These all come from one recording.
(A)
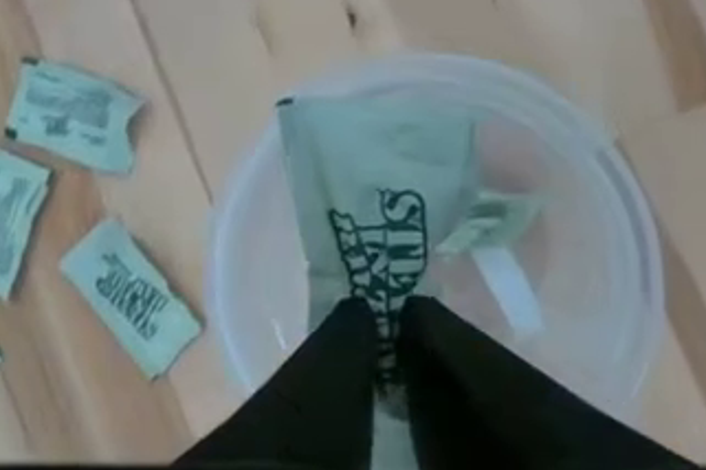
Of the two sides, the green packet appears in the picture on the left.
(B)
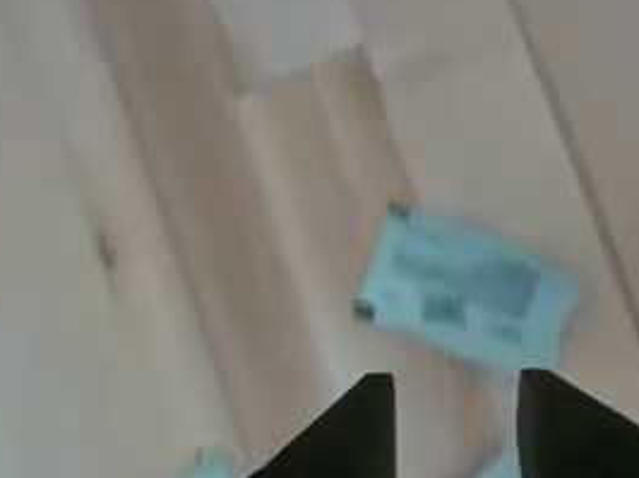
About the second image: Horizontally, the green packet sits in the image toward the right.
